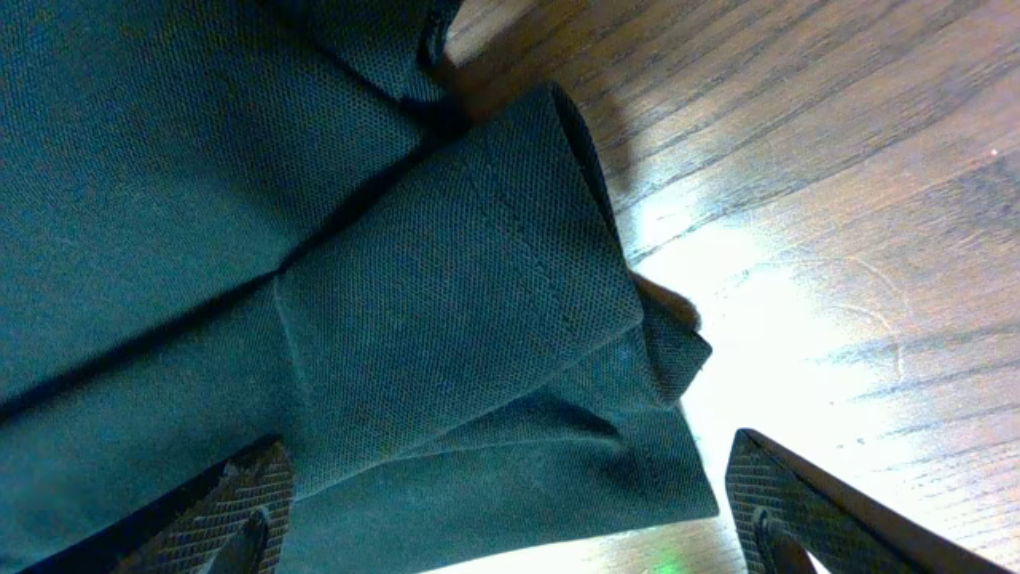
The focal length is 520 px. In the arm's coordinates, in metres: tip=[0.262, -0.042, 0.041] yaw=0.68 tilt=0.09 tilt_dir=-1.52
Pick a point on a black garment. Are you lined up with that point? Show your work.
Black garment: pixel (306, 271)
Going straight down, the gripper lands at: (510, 399)
Offset right in the picture ~ -0.048 m
Offset up in the picture ~ 0.022 m
Picture right, in the arm's axes = (cos(yaw), sin(yaw)) = (cos(0.68), sin(0.68)) = (0.778, 0.629)
Picture up, in the arm's axes = (-sin(yaw), cos(yaw)) = (-0.629, 0.778)
Move = offset right * picture right + offset up * picture up = -0.048 * (0.778, 0.629) + 0.022 * (-0.629, 0.778) = (-0.051, -0.013) m
Goal = tip + move = (0.262, -0.042) + (-0.051, -0.013) = (0.211, -0.055) m
Distance to move = sqrt((-0.051)**2 + (-0.013)**2) = 0.053 m
Lined up (within 0.02 m)? 0.053 >= 0.02, so no
